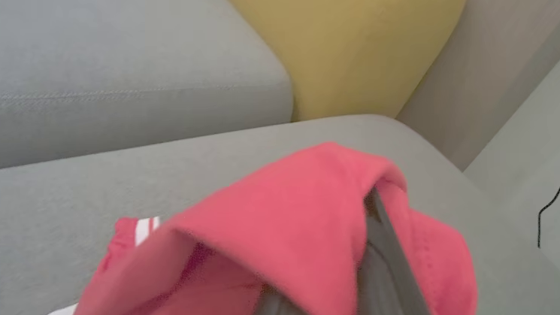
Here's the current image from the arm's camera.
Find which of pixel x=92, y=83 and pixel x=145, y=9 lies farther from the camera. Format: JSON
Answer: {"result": "pixel x=145, y=9"}
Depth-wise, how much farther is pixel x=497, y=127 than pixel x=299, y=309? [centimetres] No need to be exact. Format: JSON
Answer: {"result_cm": 90}
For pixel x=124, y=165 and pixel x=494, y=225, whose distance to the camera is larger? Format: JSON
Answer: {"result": "pixel x=494, y=225"}
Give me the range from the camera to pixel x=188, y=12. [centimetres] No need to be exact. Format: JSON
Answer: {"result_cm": 76}
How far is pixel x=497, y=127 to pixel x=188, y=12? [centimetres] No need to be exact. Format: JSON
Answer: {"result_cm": 85}
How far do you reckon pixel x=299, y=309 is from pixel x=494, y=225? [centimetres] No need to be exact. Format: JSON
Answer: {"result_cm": 62}
